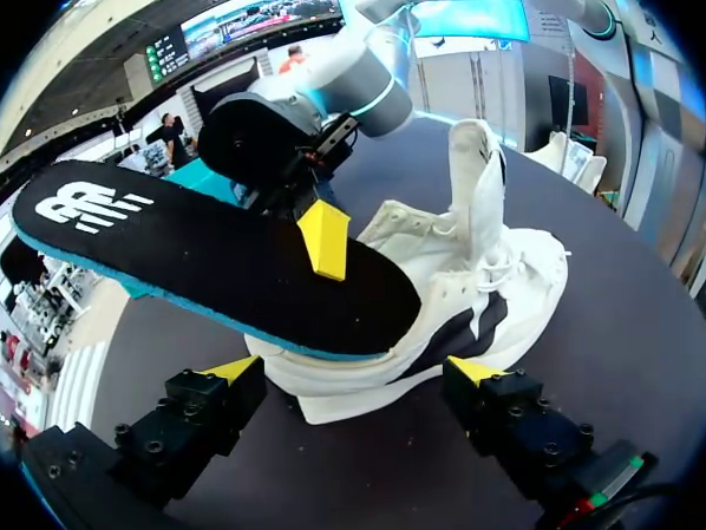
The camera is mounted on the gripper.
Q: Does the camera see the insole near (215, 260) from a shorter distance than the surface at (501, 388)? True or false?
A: False.
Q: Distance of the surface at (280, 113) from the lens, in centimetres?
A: 15.4 cm.
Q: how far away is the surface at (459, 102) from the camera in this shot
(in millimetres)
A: 3240 mm.
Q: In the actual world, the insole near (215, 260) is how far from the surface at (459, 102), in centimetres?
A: 454.4 cm.
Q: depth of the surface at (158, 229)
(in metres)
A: 0.075 m.
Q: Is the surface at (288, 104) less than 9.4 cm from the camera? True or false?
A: False.
